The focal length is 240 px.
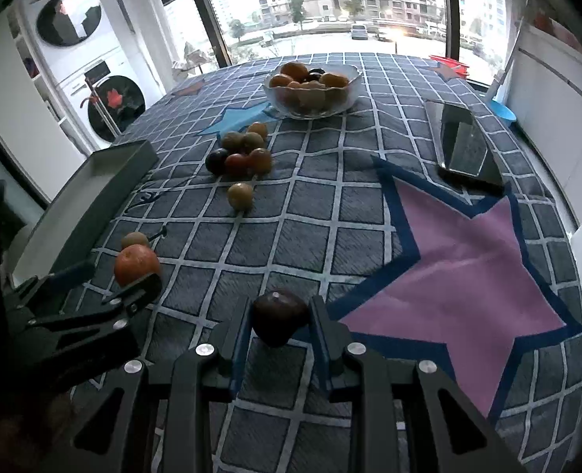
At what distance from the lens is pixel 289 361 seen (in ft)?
0.40

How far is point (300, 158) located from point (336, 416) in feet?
0.69

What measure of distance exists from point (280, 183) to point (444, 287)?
0.15 m

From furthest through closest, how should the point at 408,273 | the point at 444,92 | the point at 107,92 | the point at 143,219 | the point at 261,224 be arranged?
the point at 107,92
the point at 444,92
the point at 143,219
the point at 261,224
the point at 408,273

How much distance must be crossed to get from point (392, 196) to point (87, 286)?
302mm

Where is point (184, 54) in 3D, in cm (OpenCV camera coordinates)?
(-71.8, -127.9, 119.9)

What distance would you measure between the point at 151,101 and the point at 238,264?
197.9 centimetres

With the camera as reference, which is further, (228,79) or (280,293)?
(228,79)

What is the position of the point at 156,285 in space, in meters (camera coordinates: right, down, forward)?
(-0.095, 0.035, 0.151)

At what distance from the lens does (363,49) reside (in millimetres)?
1584

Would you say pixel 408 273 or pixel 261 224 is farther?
pixel 261 224

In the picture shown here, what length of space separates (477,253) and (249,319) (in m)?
0.15

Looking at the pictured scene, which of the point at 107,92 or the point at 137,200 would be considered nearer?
the point at 137,200

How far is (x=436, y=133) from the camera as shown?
0.688ft

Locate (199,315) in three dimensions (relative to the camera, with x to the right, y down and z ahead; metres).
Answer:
(-0.061, 0.053, 0.148)

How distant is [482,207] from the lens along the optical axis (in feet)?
0.51

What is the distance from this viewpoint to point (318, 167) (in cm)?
21.2

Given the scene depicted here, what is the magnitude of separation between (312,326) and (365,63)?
0.53 metres

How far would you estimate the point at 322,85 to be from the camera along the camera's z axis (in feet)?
0.73

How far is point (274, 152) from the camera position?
238 mm

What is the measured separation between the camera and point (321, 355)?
76 mm

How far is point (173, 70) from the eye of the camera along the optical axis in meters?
1.24

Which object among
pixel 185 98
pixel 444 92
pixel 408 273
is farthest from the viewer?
pixel 185 98
